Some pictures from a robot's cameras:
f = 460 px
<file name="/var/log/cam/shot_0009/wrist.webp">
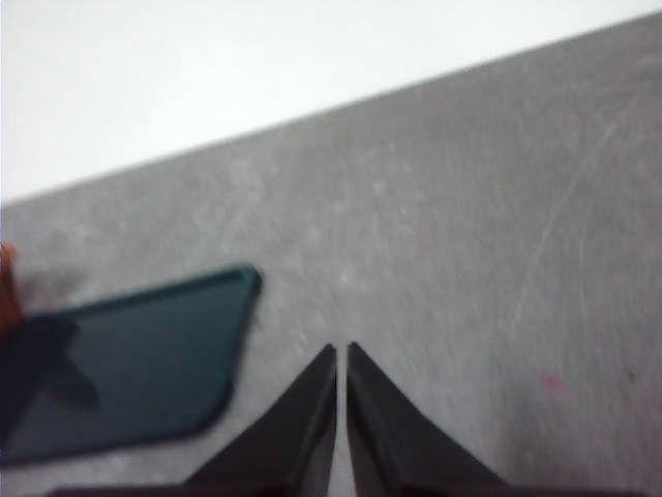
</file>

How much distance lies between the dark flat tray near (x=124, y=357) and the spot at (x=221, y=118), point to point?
45.7cm
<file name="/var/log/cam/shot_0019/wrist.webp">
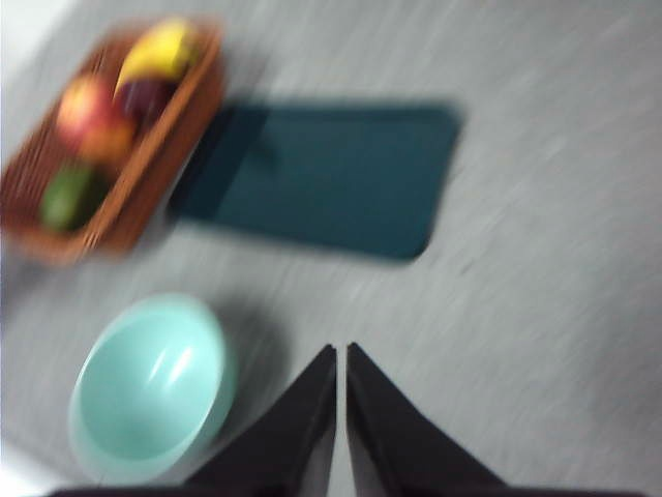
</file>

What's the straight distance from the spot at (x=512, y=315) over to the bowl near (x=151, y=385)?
28.0cm
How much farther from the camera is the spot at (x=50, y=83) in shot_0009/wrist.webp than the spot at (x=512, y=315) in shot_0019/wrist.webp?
39.5cm
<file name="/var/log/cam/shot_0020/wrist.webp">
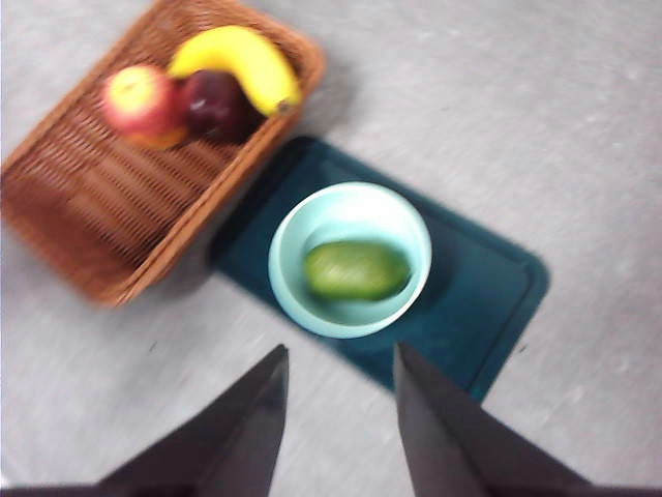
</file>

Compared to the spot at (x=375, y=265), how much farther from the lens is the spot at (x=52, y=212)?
8.5cm
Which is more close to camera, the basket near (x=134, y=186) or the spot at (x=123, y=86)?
the spot at (x=123, y=86)
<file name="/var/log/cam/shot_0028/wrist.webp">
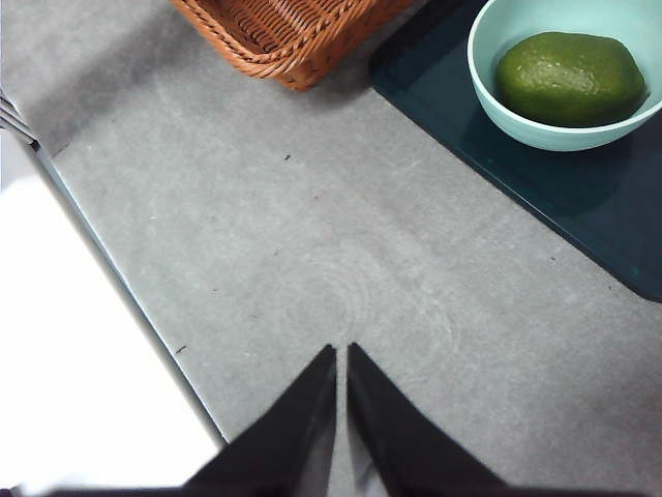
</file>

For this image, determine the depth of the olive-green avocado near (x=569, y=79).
26.6cm
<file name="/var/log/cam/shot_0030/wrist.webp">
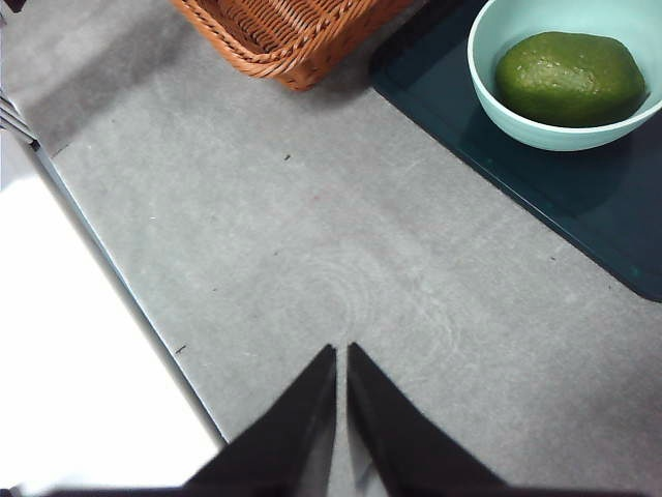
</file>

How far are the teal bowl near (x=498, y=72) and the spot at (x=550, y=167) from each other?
6.9cm
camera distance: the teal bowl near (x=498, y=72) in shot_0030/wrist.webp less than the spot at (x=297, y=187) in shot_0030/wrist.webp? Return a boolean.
true
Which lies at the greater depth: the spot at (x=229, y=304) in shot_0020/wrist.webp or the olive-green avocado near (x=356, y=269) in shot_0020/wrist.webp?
the spot at (x=229, y=304) in shot_0020/wrist.webp
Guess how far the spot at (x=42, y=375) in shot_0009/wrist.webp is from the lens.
38.0cm
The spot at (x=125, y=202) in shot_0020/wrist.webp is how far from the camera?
44.9cm
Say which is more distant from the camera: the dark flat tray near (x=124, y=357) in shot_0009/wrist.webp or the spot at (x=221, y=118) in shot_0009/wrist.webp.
the spot at (x=221, y=118) in shot_0009/wrist.webp
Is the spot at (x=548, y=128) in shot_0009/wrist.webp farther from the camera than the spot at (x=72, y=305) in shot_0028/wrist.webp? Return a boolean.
true
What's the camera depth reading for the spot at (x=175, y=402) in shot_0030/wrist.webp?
30.7cm
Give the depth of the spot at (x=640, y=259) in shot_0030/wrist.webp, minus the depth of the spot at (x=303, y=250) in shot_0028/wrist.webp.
-5.2cm
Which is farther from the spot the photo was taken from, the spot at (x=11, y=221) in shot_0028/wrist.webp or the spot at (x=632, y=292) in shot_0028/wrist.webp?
the spot at (x=11, y=221) in shot_0028/wrist.webp
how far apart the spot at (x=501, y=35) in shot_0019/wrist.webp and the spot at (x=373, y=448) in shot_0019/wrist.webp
44.1cm
